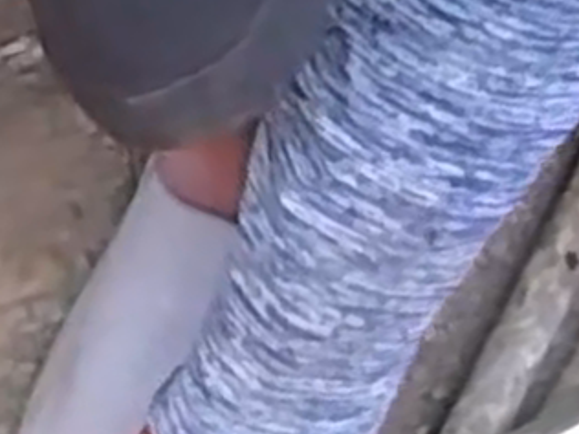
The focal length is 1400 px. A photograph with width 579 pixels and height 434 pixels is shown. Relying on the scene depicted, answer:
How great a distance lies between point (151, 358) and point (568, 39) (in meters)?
0.208

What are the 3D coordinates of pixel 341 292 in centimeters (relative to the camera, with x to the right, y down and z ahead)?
(1.3, 1.9, 35.6)

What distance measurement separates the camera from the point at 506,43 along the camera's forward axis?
0.324m

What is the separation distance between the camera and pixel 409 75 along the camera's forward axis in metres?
0.331

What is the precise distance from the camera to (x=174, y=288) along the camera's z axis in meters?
0.478

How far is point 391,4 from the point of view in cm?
32.9

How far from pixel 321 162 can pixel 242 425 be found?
77 mm

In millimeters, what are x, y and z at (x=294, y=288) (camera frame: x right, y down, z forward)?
(1, 18, 357)

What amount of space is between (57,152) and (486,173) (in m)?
0.269

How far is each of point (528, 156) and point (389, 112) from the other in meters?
0.037

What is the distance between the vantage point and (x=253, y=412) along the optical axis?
1.221ft

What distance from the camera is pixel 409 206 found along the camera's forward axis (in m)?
0.346

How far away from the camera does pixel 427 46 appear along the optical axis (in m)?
0.327

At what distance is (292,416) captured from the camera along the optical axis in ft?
1.231

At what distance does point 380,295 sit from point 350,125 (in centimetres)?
4.7

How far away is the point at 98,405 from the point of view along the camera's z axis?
48.2 centimetres

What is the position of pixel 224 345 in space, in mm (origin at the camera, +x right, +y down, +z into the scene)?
(-17, 34, 370)

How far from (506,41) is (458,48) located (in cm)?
1.1
